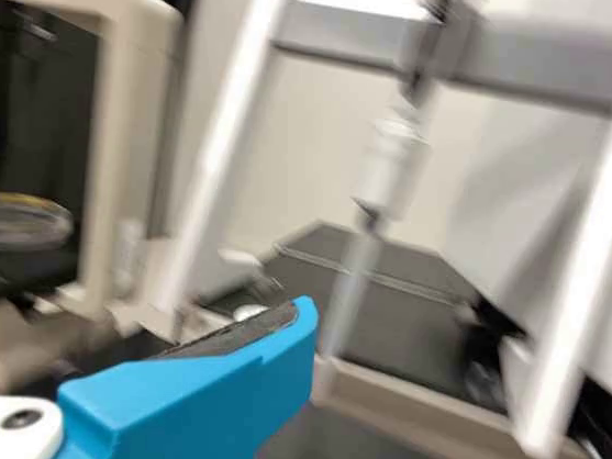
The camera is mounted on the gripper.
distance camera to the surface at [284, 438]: 292 mm
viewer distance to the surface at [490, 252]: 475 mm
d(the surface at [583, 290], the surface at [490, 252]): 174 mm
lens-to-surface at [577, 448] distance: 322 mm
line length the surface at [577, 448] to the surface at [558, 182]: 192 mm
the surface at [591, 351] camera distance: 320 mm
